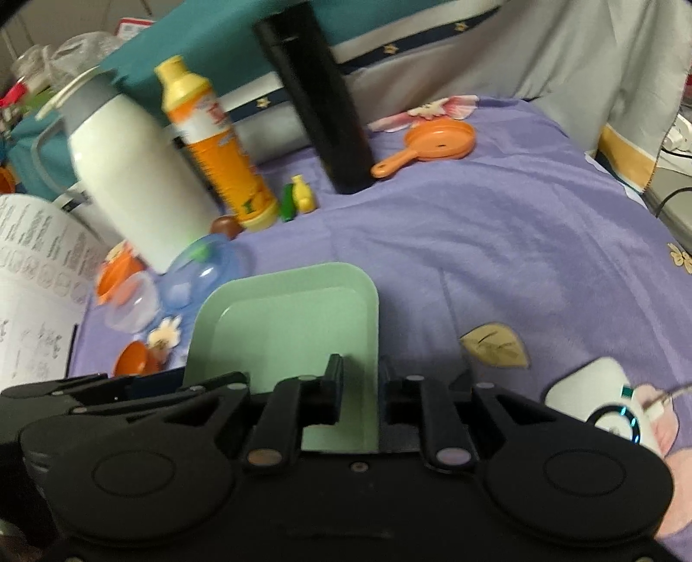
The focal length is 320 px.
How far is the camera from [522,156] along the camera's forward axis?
0.320 metres

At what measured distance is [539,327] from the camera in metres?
0.206

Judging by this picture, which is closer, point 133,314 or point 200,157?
point 200,157

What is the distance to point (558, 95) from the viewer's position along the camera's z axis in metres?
0.367

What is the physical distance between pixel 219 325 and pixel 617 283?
309mm

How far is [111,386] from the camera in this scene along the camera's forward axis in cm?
14.7

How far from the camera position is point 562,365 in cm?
18.2

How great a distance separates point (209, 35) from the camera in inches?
10.29

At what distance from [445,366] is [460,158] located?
0.846 feet

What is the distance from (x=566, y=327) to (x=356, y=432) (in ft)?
0.548

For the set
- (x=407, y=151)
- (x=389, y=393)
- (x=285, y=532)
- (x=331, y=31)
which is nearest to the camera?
(x=285, y=532)

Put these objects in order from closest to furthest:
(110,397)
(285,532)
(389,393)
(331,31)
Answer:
(285,532) → (389,393) → (110,397) → (331,31)

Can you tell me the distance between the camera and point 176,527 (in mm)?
33

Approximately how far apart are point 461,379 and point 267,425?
6.66 inches

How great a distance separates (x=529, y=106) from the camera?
38.6 cm

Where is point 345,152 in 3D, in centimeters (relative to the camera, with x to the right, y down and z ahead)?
(-1.4, -15.0, 34.1)

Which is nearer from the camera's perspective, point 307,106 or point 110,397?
point 110,397

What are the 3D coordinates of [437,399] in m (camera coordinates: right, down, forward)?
(0.022, 0.031, 0.082)

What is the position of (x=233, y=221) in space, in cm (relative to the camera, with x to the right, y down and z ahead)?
(-16.5, -8.5, 40.0)

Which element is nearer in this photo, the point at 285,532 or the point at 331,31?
the point at 285,532

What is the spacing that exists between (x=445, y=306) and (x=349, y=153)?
0.679ft

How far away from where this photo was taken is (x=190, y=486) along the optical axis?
0.140 ft

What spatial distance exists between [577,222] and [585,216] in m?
0.013
